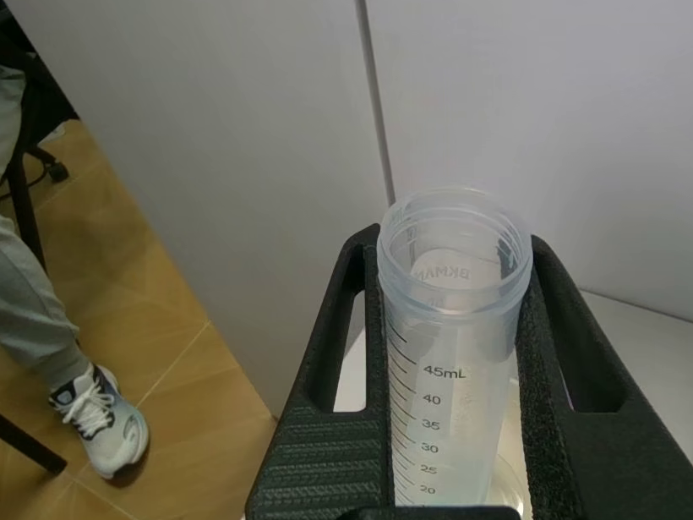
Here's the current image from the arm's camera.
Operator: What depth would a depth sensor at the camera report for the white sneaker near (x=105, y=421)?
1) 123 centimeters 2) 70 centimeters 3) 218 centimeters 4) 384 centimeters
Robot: 1)
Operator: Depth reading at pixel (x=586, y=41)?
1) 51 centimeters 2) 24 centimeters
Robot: 2)
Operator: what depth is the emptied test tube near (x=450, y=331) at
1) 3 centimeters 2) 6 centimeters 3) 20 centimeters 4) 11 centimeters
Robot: 4)
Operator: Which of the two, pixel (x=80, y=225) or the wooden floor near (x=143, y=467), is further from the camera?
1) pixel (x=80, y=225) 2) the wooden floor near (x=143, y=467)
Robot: 1)
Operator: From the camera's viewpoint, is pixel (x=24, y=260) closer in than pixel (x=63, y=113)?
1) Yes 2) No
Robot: 1)
